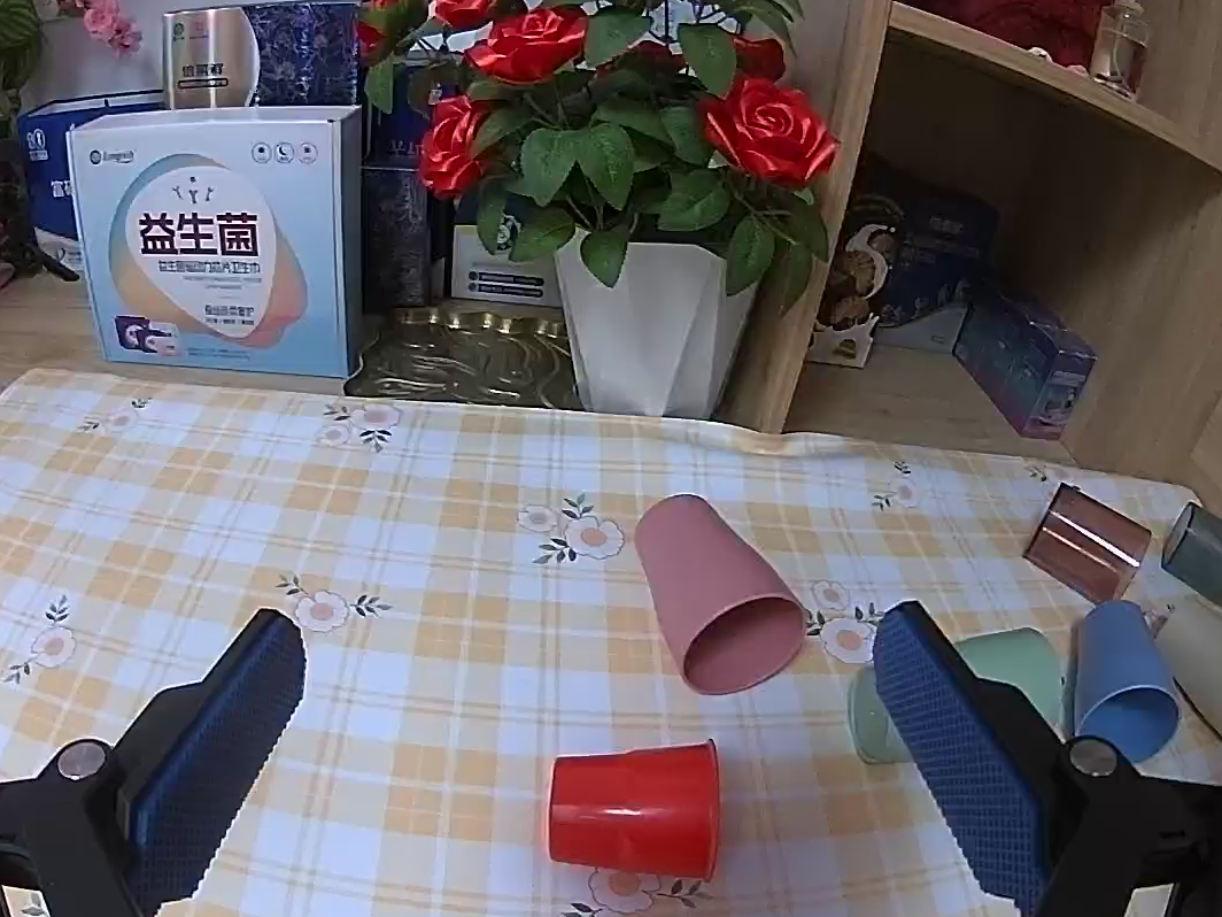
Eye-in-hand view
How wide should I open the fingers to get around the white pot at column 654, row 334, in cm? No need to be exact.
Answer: Roughly 13 centimeters.
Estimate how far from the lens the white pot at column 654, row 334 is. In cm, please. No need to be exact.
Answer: Estimated at 51 centimeters.
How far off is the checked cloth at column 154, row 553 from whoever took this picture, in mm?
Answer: It's 374 millimeters away.
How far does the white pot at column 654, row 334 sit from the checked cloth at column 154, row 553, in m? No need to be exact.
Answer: Looks like 0.37 meters.
